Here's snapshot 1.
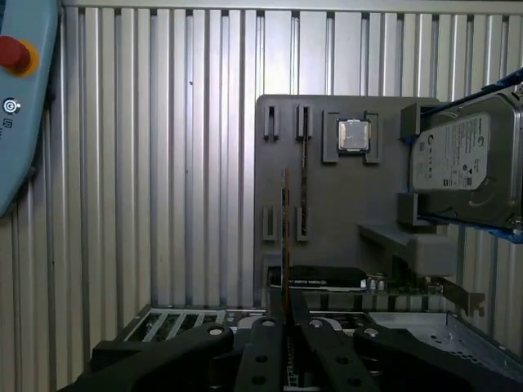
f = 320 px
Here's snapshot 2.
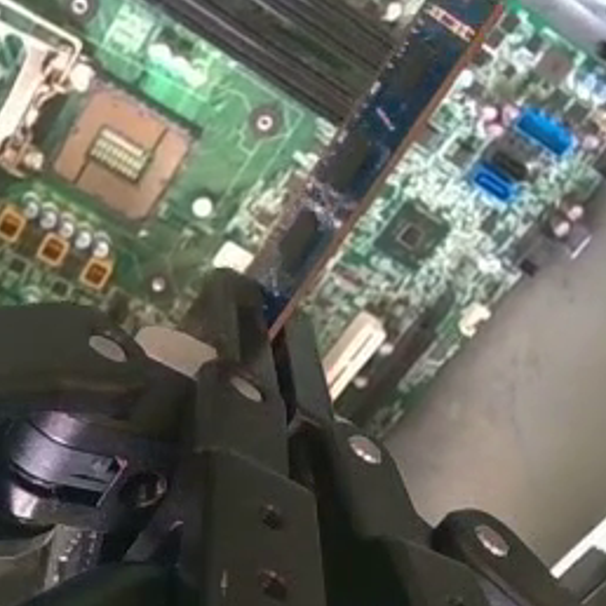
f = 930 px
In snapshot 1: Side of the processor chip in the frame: right.
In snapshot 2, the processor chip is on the left.
